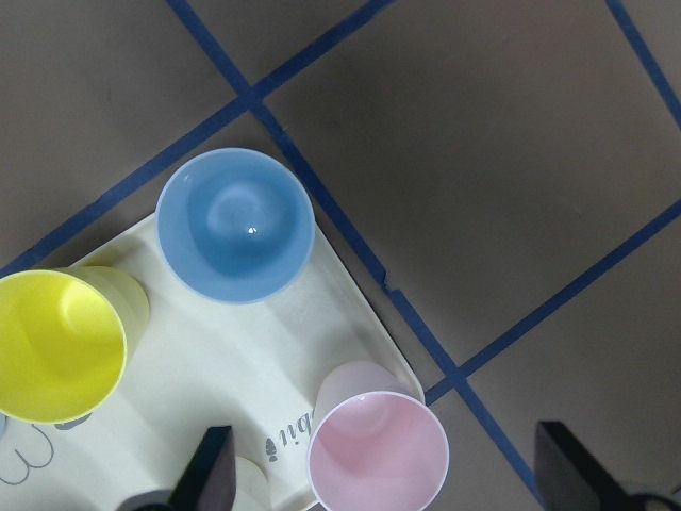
So how far away from us is the surface at x=448, y=227 in this picture?
Options: 227 mm | 341 mm
=> 341 mm
What's the distance from my viewpoint to the surface at x=518, y=369?
Options: 359 mm | 507 mm | 254 mm | 180 mm
=> 359 mm
Report the depth value at the surface at x=155, y=112.
Options: 311 mm | 539 mm
=> 311 mm
Find the distance between the surface at x=441, y=105 and the camera.
Options: 331 mm | 1083 mm | 598 mm
=> 331 mm
Check whether the distance from the camera to the surface at x=165, y=325 is below 800 mm.
Options: No | Yes
=> Yes
